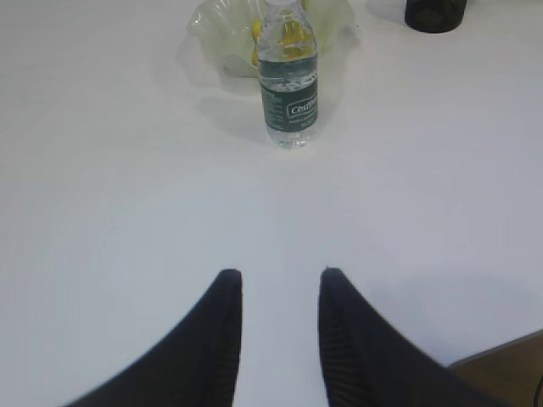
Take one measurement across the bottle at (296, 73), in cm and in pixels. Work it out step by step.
True size ≈ 5.1 cm
Edges: (259, 74), (317, 73)
Apparent size = √((317 − 259)² + (74 − 73)²) = 58 px
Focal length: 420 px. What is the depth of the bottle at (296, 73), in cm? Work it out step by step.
Distance = focal length × true size / apparent size = 420 × 5.1 / 58 = 36.9 cm
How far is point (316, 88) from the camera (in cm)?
38.7
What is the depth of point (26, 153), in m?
0.479
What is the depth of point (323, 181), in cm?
40.6
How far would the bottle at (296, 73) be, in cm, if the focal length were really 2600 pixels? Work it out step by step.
Distance = focal length × true size / apparent size = 2600 × 5.1 / 58 = 228.6 cm
